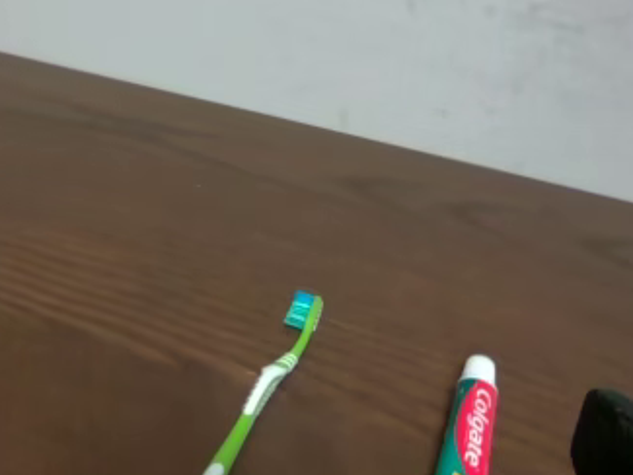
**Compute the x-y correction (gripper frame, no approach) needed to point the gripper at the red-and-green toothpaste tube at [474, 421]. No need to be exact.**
Shift 10 centimeters right and 16 centimeters down.

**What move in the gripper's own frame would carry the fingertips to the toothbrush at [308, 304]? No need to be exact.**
Move 3 centimeters right, 15 centimeters down and 24 centimeters forward.

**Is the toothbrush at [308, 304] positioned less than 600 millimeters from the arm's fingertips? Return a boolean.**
true

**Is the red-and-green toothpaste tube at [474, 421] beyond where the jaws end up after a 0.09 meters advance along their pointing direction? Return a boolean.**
true

